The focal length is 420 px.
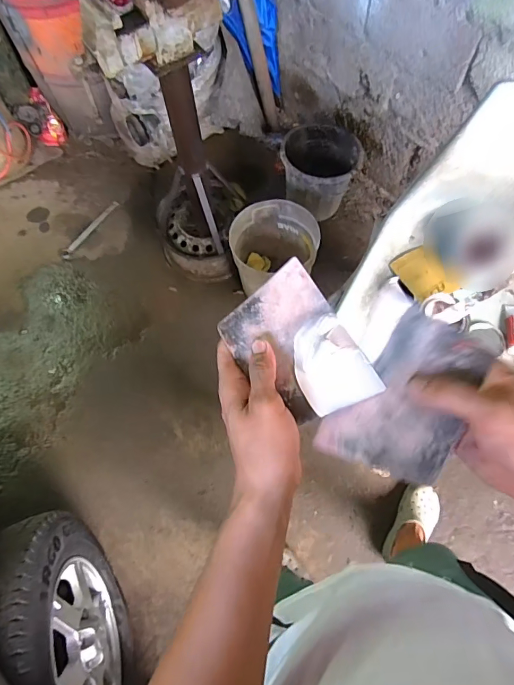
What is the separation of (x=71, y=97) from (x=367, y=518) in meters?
2.077

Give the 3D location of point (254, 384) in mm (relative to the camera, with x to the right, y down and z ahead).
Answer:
(-2, 36, 357)

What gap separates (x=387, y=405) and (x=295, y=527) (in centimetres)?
111.2

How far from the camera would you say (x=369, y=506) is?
134.5 cm

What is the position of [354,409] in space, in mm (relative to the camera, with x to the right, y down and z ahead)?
(82, 56, 353)

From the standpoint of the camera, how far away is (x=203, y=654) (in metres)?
0.304

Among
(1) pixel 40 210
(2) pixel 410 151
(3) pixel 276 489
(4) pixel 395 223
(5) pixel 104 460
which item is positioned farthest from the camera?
(1) pixel 40 210

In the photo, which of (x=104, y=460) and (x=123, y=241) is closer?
(x=104, y=460)

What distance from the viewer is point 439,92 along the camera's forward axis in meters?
1.414

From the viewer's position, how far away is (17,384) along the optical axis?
61.26 inches

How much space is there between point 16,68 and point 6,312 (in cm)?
109.2

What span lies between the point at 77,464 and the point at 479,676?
1.345 meters

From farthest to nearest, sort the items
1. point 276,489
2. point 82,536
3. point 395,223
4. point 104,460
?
point 104,460, point 82,536, point 395,223, point 276,489

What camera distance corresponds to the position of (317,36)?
1629mm

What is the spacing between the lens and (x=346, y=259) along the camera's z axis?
5.869 feet

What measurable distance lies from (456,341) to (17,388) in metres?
1.620

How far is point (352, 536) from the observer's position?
1325mm

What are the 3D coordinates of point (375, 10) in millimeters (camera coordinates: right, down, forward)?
(388, -1085, 1374)

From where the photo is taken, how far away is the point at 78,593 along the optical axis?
1.043m

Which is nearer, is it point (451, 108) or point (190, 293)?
point (451, 108)

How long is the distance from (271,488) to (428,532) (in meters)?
1.172

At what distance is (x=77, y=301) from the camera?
66.20 inches
